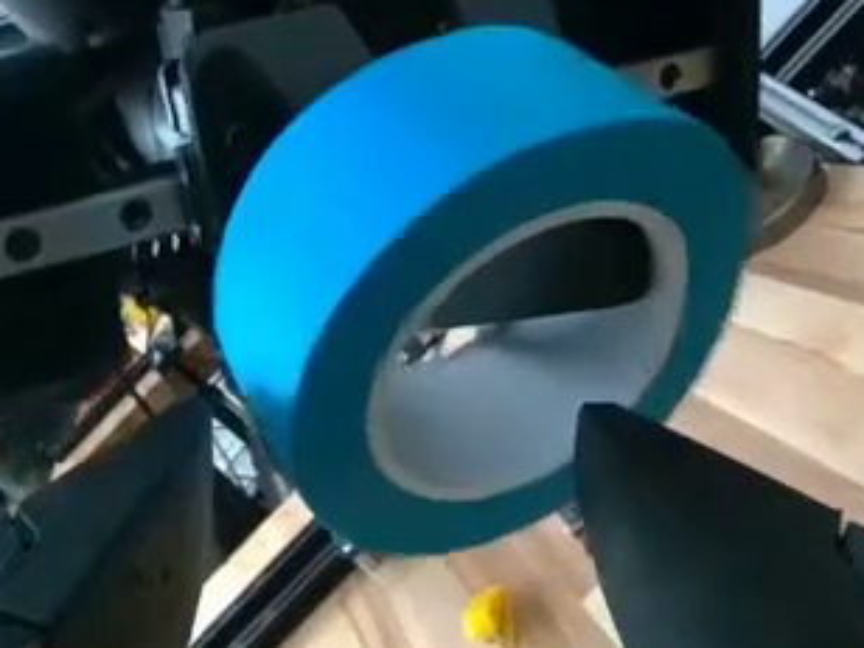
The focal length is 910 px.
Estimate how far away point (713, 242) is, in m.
0.106
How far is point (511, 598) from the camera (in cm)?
53.3
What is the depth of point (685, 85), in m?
0.197
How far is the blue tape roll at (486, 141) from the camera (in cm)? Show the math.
Physical span: about 5.4 cm
Opposite edges: (270, 444), (668, 110)
Apparent span = sqrt((668 - 270)^2 + (444 - 110)^2) = 520 px
Depth = focal length * physical span / apparent span = 910 * 5.4 / 520 = 9.4 cm
